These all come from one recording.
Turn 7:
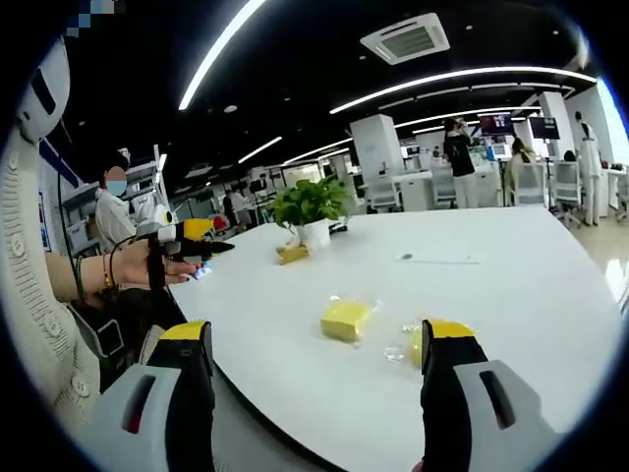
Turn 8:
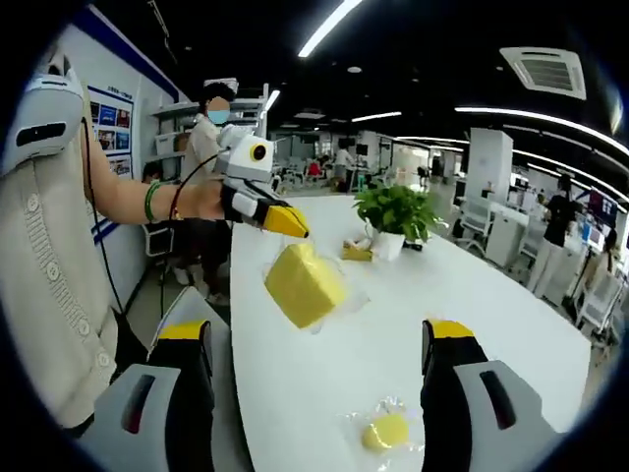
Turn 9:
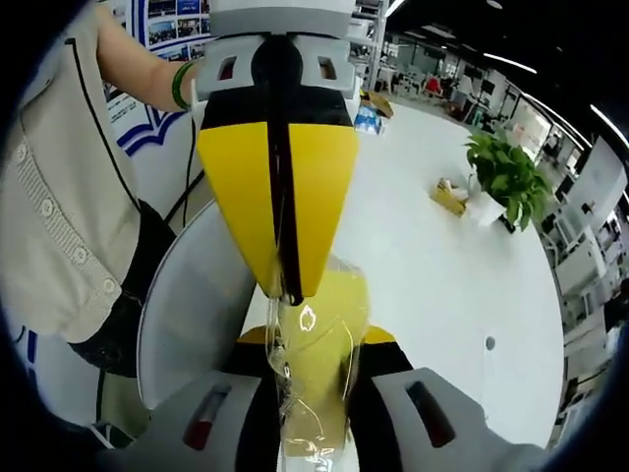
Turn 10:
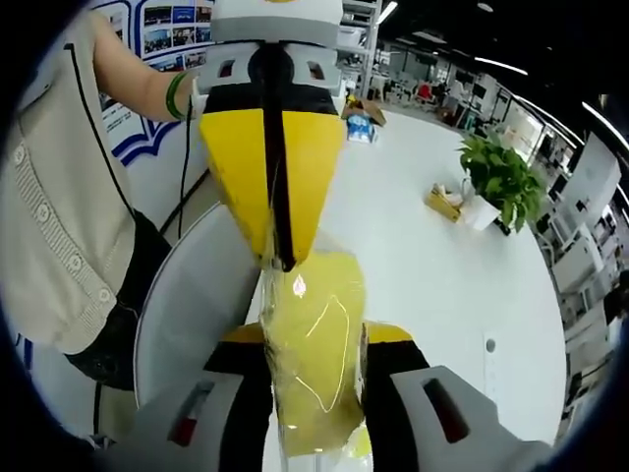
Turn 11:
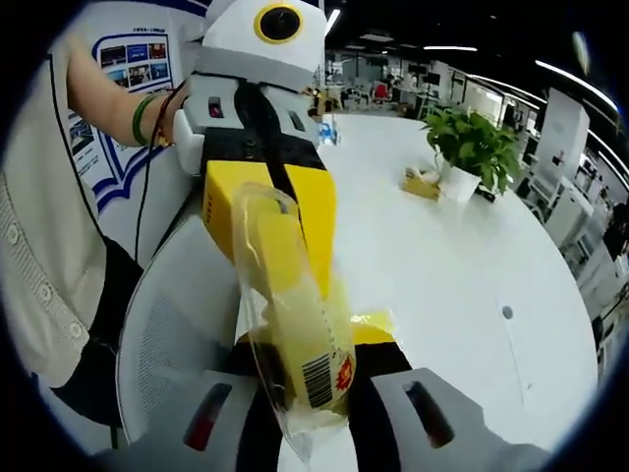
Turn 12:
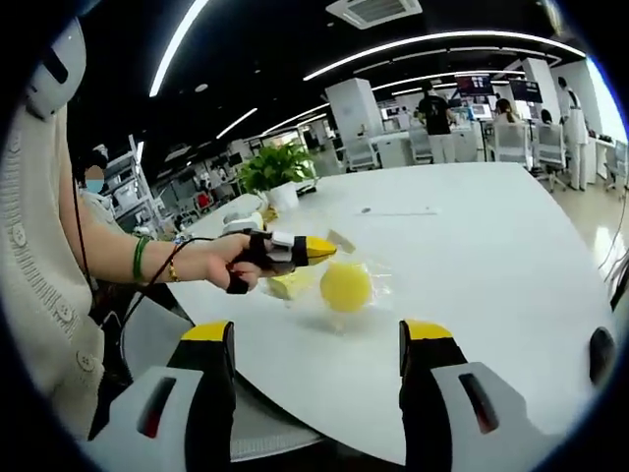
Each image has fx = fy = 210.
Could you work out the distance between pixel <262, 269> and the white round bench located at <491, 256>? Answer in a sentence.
I get 43.6 cm.
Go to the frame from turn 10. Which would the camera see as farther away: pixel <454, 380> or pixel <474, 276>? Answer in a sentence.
Pixel <474, 276> is more distant.
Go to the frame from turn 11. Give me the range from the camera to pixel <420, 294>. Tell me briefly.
Approximately 38.2 cm.
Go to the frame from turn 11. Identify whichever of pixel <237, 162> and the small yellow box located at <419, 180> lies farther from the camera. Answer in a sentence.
It's the small yellow box located at <419, 180>.
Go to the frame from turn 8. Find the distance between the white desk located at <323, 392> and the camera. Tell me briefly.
33.8 cm from the camera.
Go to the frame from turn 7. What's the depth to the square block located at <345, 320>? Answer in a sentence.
It's roughly 38.4 cm from the lens.
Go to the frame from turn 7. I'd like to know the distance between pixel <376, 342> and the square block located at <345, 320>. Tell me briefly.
Just about 7.9 cm.
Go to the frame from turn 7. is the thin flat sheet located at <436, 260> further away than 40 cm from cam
yes
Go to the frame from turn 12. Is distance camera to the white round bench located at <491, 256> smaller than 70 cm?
yes
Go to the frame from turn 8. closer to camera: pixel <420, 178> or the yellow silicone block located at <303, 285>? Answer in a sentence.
The yellow silicone block located at <303, 285> sits closer.
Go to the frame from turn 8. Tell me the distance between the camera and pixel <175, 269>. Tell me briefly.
Around 175.1 cm.
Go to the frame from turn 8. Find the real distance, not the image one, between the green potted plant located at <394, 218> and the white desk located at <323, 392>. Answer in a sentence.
It's about 64.4 cm.
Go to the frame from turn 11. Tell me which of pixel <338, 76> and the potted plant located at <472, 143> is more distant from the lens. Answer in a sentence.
Pixel <338, 76> is further away.
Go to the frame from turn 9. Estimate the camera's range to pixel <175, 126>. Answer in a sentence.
The depth is 118.9 cm.
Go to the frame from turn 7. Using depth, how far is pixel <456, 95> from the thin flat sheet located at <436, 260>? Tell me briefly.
roughly 619.3 cm
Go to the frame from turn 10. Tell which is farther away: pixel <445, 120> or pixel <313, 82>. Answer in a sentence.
Pixel <445, 120> sits farther back.
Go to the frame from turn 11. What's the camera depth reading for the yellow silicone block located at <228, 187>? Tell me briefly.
Approximately 5.8 cm.
